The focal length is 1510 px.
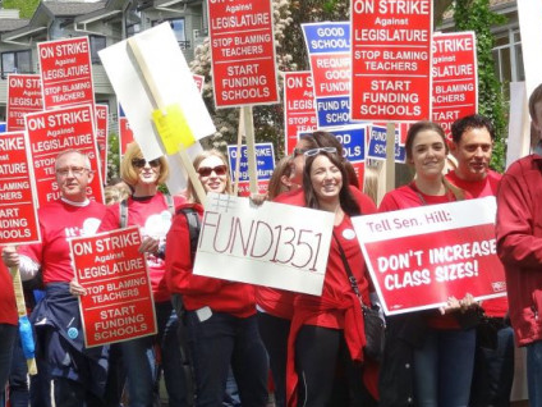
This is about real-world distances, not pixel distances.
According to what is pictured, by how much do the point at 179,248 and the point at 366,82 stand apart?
1.56m

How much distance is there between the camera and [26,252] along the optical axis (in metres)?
9.96

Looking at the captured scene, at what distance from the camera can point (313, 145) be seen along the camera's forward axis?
9.50 metres

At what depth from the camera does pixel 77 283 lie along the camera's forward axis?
382 inches

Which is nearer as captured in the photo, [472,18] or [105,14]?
[472,18]

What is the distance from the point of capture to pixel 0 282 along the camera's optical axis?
979 cm

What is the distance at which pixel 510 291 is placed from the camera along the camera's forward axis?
6.65 m

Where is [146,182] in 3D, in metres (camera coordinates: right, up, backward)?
(-0.82, 0.14, -10.02)

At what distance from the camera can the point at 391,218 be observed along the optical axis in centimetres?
778

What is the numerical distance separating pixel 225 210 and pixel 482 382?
1754 mm

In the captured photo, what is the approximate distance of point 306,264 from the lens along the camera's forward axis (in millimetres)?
7967

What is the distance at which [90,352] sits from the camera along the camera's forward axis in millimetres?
9861

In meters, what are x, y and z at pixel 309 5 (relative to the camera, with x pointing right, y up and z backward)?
(0.80, 4.08, -31.19)

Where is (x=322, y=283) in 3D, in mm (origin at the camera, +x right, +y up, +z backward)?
(271, -418, -7906)

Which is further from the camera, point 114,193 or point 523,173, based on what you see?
point 114,193

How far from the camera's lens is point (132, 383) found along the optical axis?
9.61 meters

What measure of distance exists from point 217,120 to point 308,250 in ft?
81.1

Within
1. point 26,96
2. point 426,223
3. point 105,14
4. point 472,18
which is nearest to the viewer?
point 426,223

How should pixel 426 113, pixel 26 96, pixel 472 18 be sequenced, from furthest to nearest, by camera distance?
pixel 472 18 → pixel 26 96 → pixel 426 113

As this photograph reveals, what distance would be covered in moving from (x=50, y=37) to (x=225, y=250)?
70380 millimetres

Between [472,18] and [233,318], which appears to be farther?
[472,18]

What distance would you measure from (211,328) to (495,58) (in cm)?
3212

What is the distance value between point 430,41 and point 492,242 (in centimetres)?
195
